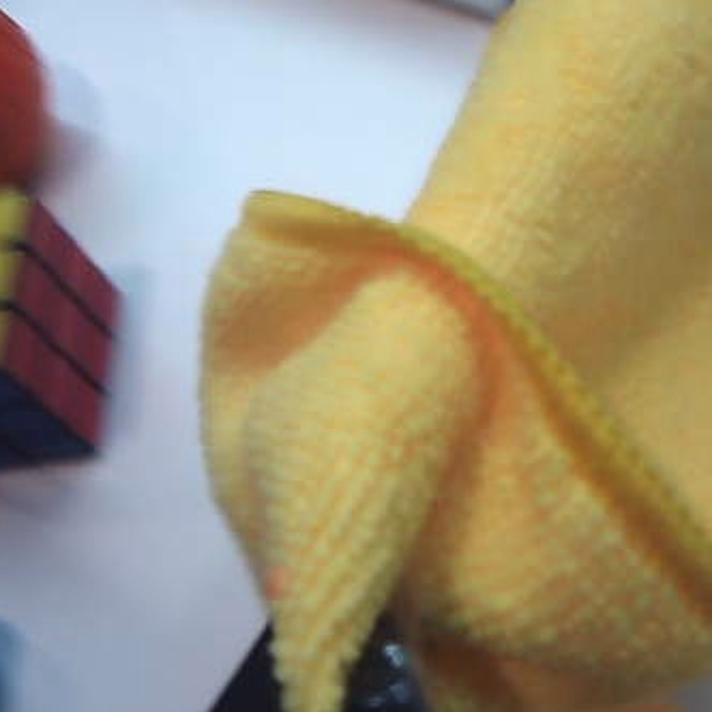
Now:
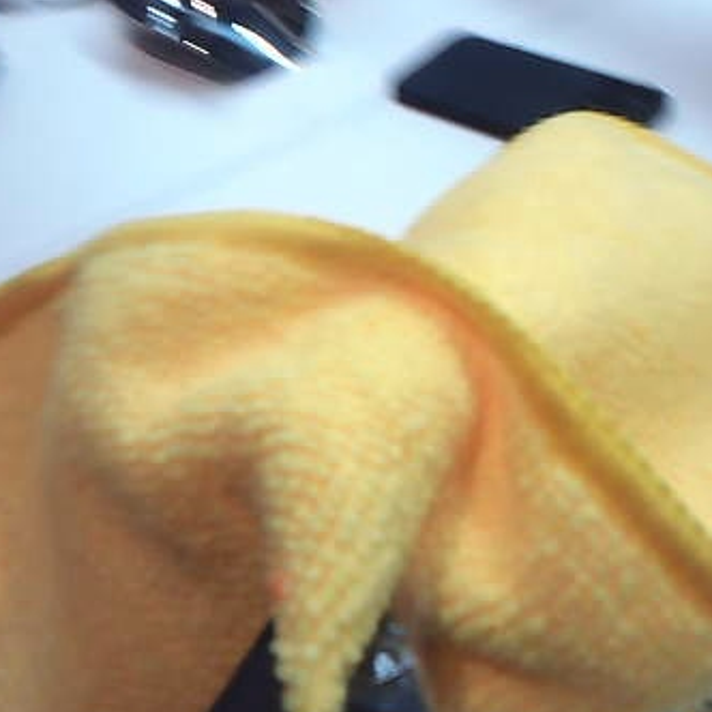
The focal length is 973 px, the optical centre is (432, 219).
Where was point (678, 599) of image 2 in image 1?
moved
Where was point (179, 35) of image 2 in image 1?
out of view
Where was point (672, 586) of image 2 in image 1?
moved
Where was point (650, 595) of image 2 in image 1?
moved
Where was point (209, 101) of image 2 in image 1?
out of view
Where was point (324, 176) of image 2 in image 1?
out of view
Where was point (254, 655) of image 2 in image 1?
on the gripper
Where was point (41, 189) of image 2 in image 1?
out of view
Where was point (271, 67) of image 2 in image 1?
out of view
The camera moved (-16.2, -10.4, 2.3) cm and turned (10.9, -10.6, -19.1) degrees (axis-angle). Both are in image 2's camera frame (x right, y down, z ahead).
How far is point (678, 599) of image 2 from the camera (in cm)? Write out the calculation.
Match in image 1: it moved, so can't triangulate
Estimated depth ≈ 9.8 cm
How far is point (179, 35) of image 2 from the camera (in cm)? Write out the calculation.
Match in image 1: out of view, so can't triangulate
Estimated depth ≈ 64.5 cm
